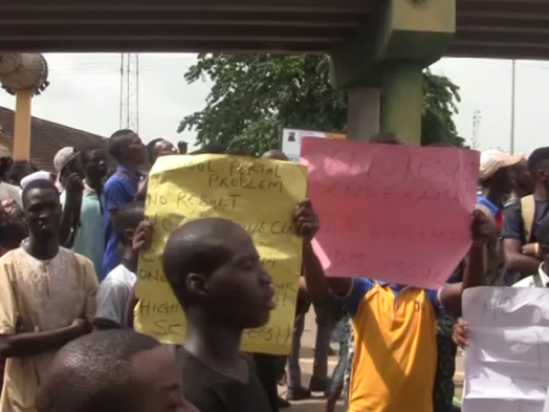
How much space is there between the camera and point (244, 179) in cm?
321

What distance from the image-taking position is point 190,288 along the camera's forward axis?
2.38m

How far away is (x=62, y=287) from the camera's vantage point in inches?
164

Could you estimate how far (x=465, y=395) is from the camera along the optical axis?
3.58 metres

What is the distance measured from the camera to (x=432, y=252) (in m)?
3.62

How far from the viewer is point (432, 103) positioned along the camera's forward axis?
22.8 metres

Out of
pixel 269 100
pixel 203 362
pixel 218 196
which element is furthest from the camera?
pixel 269 100

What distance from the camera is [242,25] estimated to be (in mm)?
11354

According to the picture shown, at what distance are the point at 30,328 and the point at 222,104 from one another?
20.3m

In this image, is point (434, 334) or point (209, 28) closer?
point (434, 334)

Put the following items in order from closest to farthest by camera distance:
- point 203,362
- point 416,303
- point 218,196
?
point 203,362
point 218,196
point 416,303

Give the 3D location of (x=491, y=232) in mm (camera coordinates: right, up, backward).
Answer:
(836, -101, -3627)

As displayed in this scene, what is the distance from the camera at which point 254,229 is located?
3197 mm

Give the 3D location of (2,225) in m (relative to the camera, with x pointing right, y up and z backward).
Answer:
(-1.48, -0.11, -5.09)

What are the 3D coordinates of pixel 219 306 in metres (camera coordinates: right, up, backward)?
(-0.14, -0.25, -2.36)

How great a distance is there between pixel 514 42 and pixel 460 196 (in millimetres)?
9067

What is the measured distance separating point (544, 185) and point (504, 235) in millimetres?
366

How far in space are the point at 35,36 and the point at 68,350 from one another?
421 inches

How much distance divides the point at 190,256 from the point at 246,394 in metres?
0.37

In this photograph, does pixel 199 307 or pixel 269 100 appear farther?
pixel 269 100

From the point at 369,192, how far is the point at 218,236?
134cm

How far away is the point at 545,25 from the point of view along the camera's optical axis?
37.0 feet

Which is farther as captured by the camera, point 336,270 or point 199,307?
point 336,270
